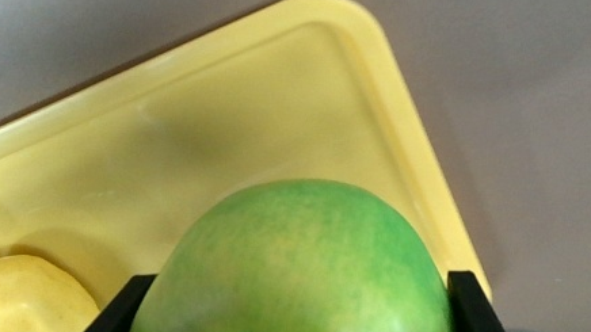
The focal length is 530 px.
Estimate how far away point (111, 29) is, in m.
0.29
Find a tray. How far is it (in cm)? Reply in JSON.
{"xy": [227, 119], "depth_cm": 30.9}
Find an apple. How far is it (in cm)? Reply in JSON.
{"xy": [294, 302], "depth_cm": 10.9}
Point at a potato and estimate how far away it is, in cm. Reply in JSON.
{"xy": [23, 302], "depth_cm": 32.4}
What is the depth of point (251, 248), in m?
0.12
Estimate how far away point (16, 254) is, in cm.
35.0
